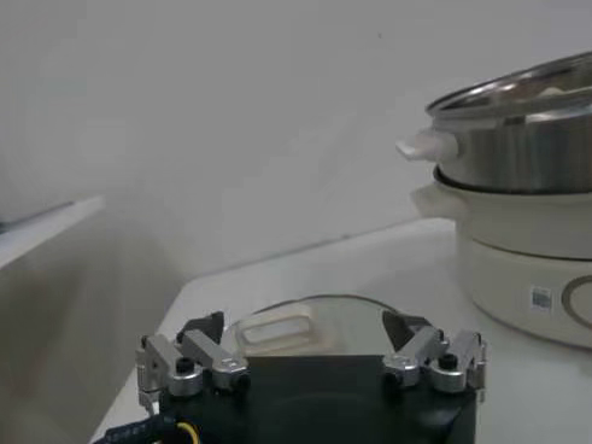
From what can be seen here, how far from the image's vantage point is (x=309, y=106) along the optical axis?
0.685 meters

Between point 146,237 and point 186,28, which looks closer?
point 186,28

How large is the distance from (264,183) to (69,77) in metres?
0.388

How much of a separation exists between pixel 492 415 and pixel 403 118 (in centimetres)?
50.3

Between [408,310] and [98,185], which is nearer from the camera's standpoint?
[408,310]

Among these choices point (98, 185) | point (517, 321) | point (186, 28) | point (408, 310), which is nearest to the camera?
point (517, 321)

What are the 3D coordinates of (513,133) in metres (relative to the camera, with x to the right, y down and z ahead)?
(0.164, -0.067, 0.304)

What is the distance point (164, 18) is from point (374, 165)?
43.3cm

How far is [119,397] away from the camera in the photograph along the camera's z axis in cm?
46.5

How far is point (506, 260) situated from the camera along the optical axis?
355mm

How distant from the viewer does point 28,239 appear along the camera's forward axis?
0.448 metres

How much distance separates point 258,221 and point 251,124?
175 mm

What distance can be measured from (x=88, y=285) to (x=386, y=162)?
62.9cm

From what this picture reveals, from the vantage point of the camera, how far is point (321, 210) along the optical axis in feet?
2.410

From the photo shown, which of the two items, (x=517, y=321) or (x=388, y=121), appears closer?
(x=517, y=321)

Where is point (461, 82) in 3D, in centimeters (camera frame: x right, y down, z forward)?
(27.7, -23.3, 67.2)

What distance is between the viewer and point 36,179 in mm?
728

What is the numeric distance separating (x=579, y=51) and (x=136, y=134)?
75.8cm

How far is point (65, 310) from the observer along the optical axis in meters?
0.799

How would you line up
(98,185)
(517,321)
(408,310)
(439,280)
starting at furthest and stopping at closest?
1. (98,185)
2. (439,280)
3. (408,310)
4. (517,321)

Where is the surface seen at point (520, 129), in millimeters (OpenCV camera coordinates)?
(167, -68, 298)

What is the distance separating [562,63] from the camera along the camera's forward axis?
48.2cm

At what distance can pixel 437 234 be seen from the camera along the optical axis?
0.647 m
